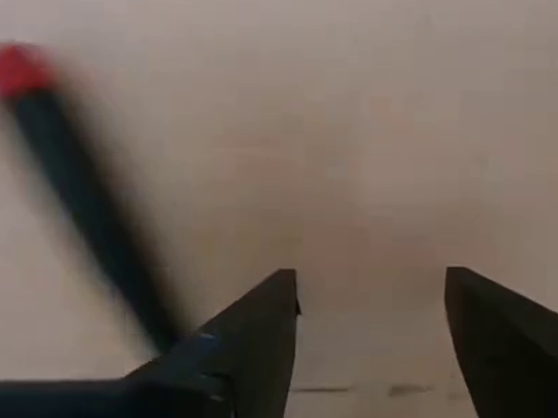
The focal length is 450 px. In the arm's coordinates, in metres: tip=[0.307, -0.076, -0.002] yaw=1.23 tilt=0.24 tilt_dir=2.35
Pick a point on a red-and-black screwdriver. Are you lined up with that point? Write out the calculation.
Red-and-black screwdriver: at (76, 194)
Where the gripper would land: (368, 286)
Offset right in the picture ≈ -0.068 m
Offset up in the picture ≈ 0.025 m
Picture right, in the arm's axes = (cos(yaw), sin(yaw)) = (cos(1.23), sin(1.23)) = (0.334, 0.942)
Picture up, in the arm's axes = (-sin(yaw), cos(yaw)) = (-0.942, 0.334)
Move = offset right × picture right + offset up × picture up = -0.068 × (0.334, 0.942) + 0.025 × (-0.942, 0.334) = (-0.046, -0.056) m
Goal = tip + move = (0.307, -0.076) + (-0.046, -0.056) = (0.261, -0.132) m
Distance to move = √((-0.046)² + (-0.056)²) = 0.072 m
Lined up (within 0.02 m)? 0.072 ≥ 0.02, so no
